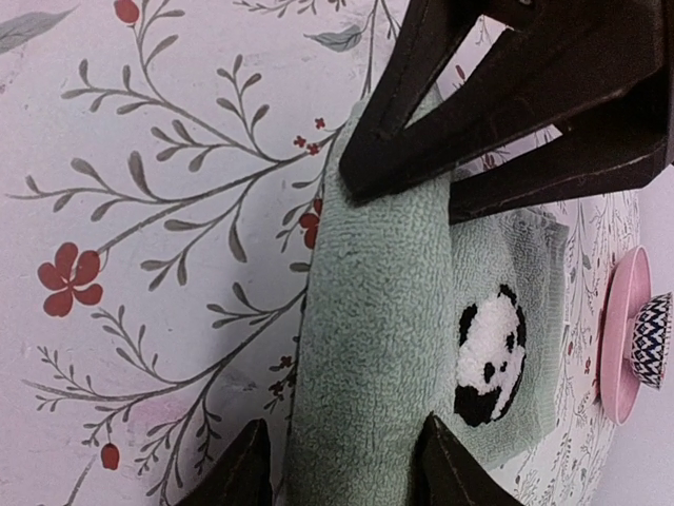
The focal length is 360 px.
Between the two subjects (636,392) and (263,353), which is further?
(636,392)

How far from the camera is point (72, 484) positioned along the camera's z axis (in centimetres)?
6.4

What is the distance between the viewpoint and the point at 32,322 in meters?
0.065

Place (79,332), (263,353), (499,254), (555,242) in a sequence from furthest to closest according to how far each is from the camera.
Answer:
1. (555,242)
2. (499,254)
3. (263,353)
4. (79,332)

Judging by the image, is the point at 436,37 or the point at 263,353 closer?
the point at 436,37

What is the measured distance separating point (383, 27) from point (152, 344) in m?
0.144

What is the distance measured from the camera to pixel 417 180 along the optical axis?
0.080 metres

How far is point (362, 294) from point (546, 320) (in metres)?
0.141

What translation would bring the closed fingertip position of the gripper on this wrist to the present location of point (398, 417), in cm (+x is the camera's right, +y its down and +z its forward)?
(1.3, -1.2, -1.4)

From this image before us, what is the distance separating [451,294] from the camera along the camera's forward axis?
3.66 inches

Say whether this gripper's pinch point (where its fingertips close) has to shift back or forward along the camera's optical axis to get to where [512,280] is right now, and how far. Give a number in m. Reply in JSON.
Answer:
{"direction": "forward", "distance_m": 0.054}

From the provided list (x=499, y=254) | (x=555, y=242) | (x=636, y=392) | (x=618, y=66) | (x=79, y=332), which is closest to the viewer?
(x=618, y=66)

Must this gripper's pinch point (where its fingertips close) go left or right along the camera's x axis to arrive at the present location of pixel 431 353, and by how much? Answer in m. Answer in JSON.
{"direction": "right", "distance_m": 0.022}

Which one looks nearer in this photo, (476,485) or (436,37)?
(476,485)

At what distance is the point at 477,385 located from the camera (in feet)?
0.419

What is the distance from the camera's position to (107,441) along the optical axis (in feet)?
0.237

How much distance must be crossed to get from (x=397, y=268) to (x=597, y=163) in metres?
0.058

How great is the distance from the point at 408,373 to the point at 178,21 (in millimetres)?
118

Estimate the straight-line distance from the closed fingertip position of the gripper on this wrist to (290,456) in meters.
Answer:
0.018

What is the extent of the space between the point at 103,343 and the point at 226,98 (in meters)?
0.075

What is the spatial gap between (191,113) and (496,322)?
5.32 inches

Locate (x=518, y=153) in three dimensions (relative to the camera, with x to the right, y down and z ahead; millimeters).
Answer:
(102, -55, 181)

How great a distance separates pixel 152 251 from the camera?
0.273 ft

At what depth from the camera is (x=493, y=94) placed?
0.189ft

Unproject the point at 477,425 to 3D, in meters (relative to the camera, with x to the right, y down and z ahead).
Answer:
(0.059, 0.074, 0.132)

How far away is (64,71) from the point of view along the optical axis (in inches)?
2.69

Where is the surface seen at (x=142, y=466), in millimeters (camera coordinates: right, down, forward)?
(-54, 59, 76)
